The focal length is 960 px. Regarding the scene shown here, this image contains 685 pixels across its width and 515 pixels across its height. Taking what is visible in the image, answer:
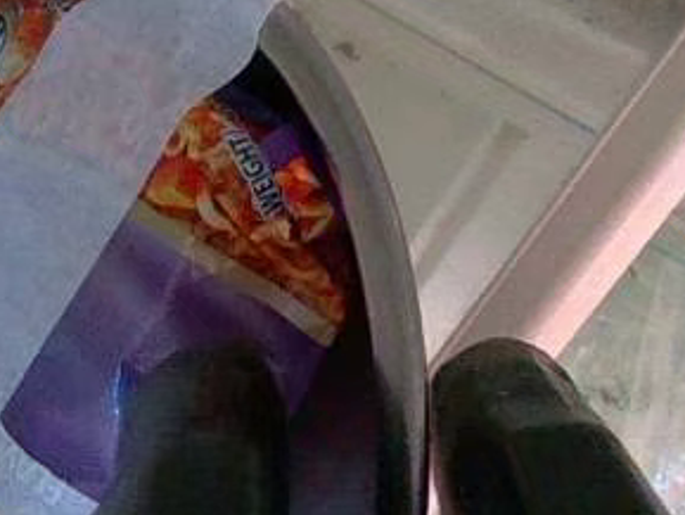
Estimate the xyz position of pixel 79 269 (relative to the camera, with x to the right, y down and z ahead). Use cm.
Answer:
(-3.4, 0.2, 12.1)

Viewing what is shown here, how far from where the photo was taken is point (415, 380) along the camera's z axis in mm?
96

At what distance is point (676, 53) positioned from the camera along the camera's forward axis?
0.114 meters

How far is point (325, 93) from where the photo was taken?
11.3cm

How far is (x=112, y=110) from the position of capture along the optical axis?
123mm

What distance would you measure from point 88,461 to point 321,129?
0.048 metres

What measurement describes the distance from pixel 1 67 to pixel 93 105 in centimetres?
2.7

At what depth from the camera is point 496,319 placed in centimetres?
12.1

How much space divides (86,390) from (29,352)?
1.1 centimetres

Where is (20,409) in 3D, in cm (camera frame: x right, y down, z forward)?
(-4.2, 1.9, 11.9)

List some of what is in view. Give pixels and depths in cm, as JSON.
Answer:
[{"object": "bowl", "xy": [8, 478], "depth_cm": 11.8}]

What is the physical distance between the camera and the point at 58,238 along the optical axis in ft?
0.404

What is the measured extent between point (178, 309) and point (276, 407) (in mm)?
31

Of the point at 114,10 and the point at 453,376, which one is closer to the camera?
the point at 453,376

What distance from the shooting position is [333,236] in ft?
0.365

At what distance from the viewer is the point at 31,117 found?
0.429 feet
